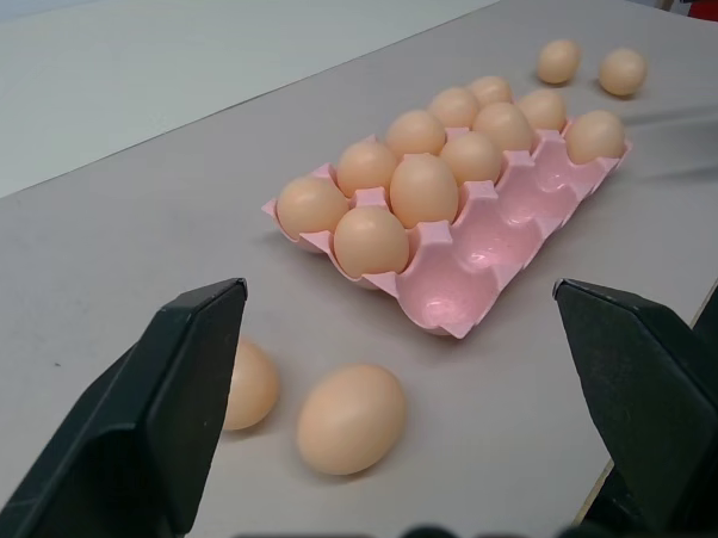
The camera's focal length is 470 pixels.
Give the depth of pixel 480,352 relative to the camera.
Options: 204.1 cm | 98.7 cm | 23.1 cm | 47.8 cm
23.1 cm
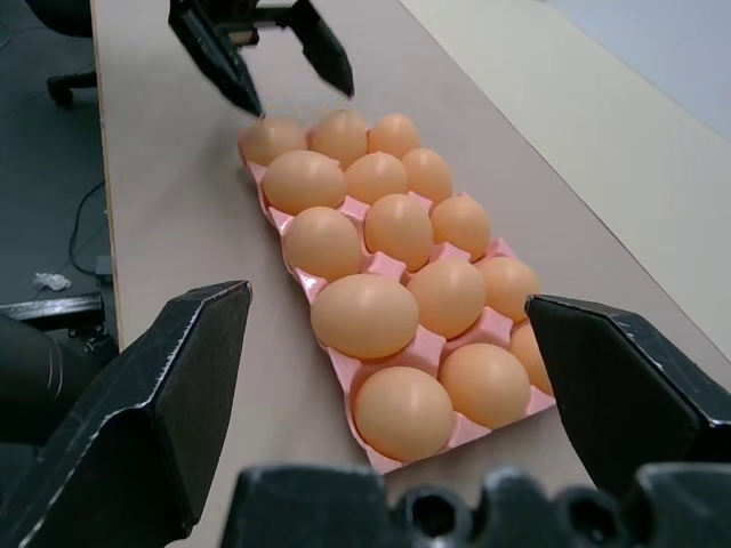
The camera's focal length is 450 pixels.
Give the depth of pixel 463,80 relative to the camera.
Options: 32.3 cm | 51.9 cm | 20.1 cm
51.9 cm
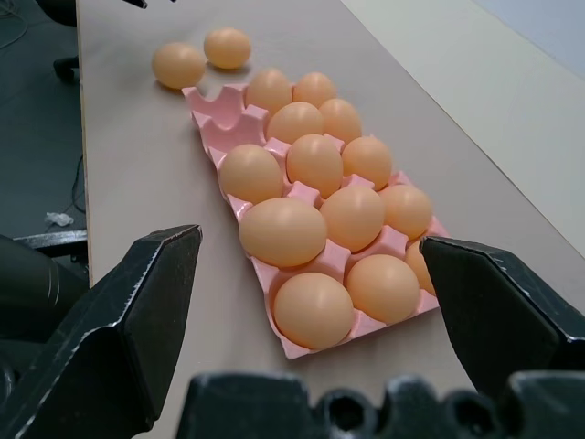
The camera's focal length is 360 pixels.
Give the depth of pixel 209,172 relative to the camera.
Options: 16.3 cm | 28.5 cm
28.5 cm
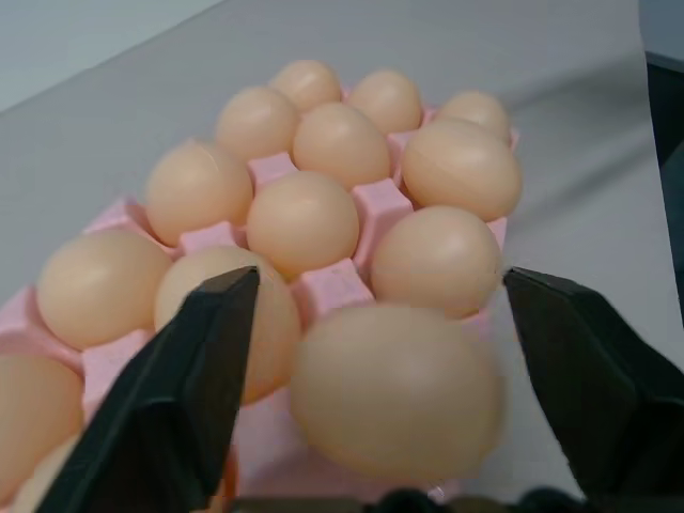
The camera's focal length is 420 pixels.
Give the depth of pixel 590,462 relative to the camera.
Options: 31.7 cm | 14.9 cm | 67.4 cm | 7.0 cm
7.0 cm
